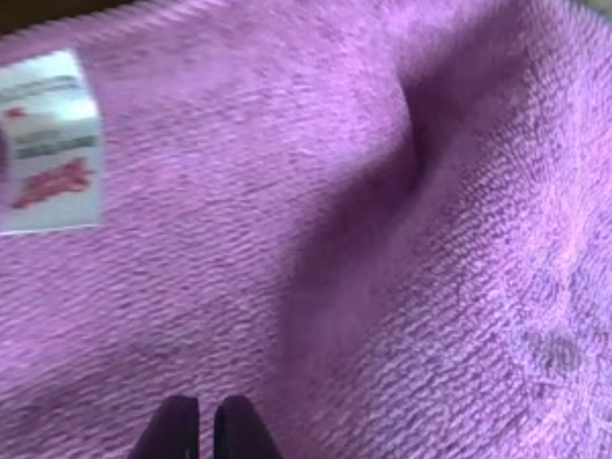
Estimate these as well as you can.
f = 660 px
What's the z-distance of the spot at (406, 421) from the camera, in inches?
Approximately 5.2 inches.
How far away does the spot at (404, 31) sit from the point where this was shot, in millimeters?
Approximately 148 millimeters.
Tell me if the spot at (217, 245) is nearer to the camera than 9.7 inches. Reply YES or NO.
YES.
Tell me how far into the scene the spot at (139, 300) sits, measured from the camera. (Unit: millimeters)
Approximately 144 millimeters.
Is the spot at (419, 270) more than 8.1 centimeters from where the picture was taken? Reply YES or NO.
YES.
